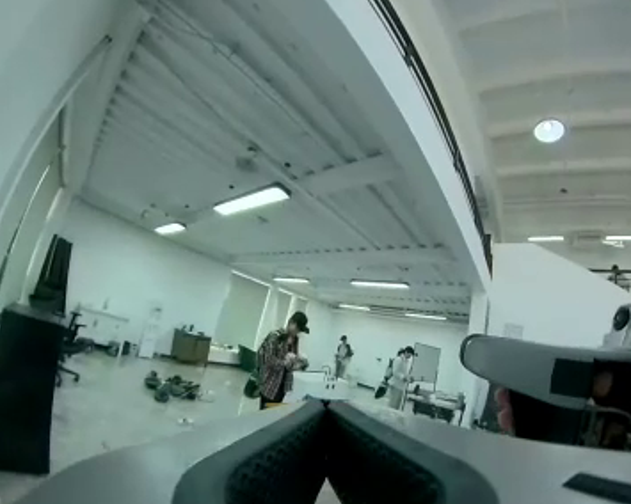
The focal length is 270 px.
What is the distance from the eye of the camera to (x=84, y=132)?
2.126 metres

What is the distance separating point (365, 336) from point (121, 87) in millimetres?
5818

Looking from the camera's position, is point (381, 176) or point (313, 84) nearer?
point (313, 84)

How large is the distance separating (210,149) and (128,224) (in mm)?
3042

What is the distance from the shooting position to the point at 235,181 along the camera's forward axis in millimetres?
2964

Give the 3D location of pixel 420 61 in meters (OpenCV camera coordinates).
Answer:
(0.952, -1.785, 2.130)

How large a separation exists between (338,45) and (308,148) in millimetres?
1145

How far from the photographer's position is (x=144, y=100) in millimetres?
1914

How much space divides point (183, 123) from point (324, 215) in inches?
72.89

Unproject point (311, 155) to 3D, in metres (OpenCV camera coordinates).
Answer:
(-0.032, -0.842, 2.275)

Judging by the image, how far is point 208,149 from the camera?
2.488 meters

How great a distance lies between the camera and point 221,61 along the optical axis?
1510mm

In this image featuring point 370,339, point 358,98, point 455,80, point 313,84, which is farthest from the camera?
point 370,339

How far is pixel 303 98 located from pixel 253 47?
469 mm

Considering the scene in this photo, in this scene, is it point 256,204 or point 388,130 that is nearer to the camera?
point 388,130

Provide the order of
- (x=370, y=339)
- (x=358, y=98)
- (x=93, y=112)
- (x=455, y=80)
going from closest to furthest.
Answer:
(x=358, y=98)
(x=93, y=112)
(x=455, y=80)
(x=370, y=339)

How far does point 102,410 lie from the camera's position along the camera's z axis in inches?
81.14

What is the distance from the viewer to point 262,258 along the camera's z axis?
204.97 inches

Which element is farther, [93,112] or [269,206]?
[269,206]

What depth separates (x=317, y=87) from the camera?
1.628 m

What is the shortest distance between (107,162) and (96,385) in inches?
113.94

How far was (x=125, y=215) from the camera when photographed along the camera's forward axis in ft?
13.965

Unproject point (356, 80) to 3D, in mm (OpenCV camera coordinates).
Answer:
(201, -869, 1235)
